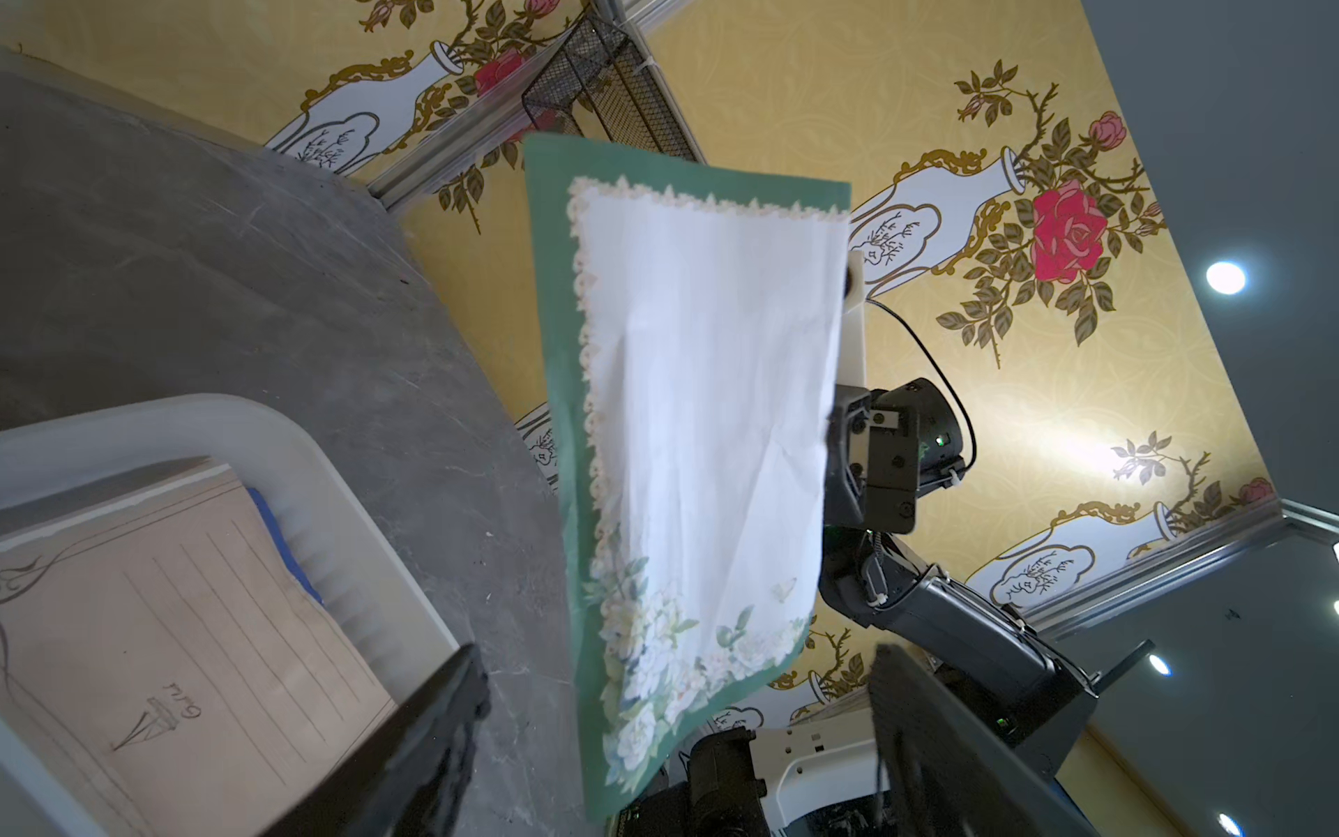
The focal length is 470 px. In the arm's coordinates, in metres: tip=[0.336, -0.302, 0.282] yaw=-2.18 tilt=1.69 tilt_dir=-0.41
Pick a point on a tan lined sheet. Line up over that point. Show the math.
Tan lined sheet: at (167, 615)
Going straight down, the gripper lands: below the image
Error right in the image ≈ -0.064 m
Error up in the image ≈ 0.118 m
Image right, in the arm's axes = (cos(yaw), sin(yaw)) = (cos(-2.18), sin(-2.18)) = (-0.572, -0.820)
Image up, in the arm's axes = (-sin(yaw), cos(yaw)) = (0.820, -0.572)
Move = error right × image right + error up × image up = -0.064 × (-0.572, -0.820) + 0.118 × (0.820, -0.572) = (0.133, -0.015) m
New position = tip + move = (0.336, -0.302) + (0.133, -0.015) = (0.469, -0.317) m
Length of the move = √(0.133² + (-0.015)²) = 0.134 m
Lined up before moving (within 0.02 m)? 0.134 ≥ 0.02, so no
